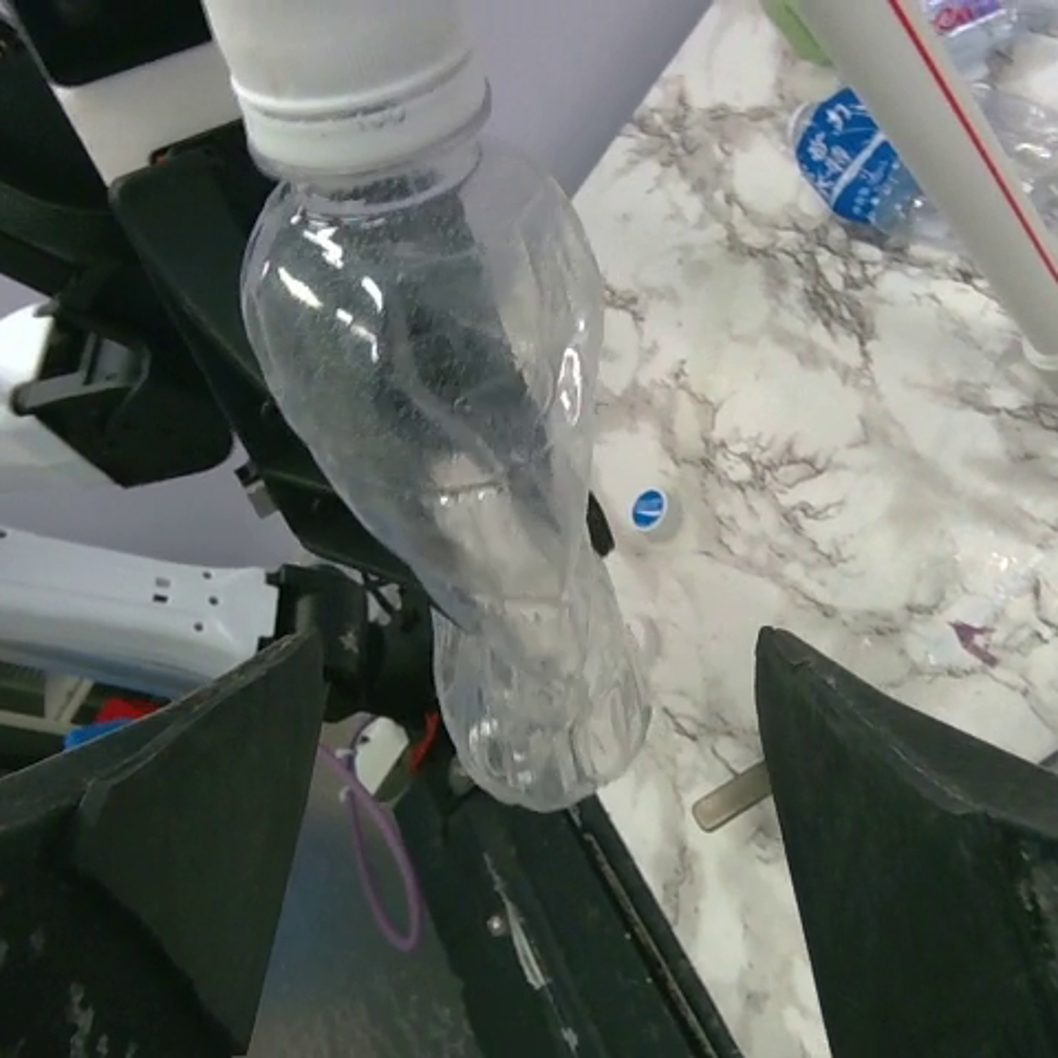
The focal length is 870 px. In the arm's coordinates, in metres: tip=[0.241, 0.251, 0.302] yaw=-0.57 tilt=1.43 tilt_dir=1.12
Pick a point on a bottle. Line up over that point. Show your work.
Bottle: pixel (424, 287)
Spot straight below the gripper: (537, 648)
Error right in the image ≈ 0.031 m (as if seen from straight overhead; perspective puts the point's pixel left of the landing spot)
Error up in the image ≈ 0.024 m
Image right, in the arm's axes = (cos(yaw), sin(yaw)) = (cos(-0.57), sin(-0.57)) = (0.842, -0.540)
Image up, in the arm's axes = (-sin(yaw), cos(yaw)) = (0.540, 0.842)
Move = error right × image right + error up × image up = 0.031 × (0.842, -0.540) + 0.024 × (0.540, 0.842) = (0.039, 0.003) m
Target = tip + move = (0.241, 0.251) + (0.039, 0.003) = (0.280, 0.254) m
Length of the move = √(0.039² + 0.003²) = 0.039 m
Already lined up (within 0.02 m)? 0.039 ≥ 0.02, so no
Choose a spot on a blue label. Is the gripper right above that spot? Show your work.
Blue label: pixel (845, 155)
Spot straight below the gripper: (537, 648)
Error right in the image ≈ 0.005 m
Error up in the image ≈ 0.367 m
Image right, in the arm's axes = (cos(yaw), sin(yaw)) = (cos(-0.57), sin(-0.57)) = (0.842, -0.540)
Image up, in the arm's axes = (-sin(yaw), cos(yaw)) = (0.540, 0.842)
Move = error right × image right + error up × image up = 0.005 × (0.842, -0.540) + 0.367 × (0.540, 0.842) = (0.202, 0.306) m
Target = tip + move = (0.241, 0.251) + (0.202, 0.306) = (0.443, 0.557) m
Length of the move = √(0.202² + 0.306²) = 0.367 m
Lined up (within 0.02 m)? 0.367 ≥ 0.02, so no
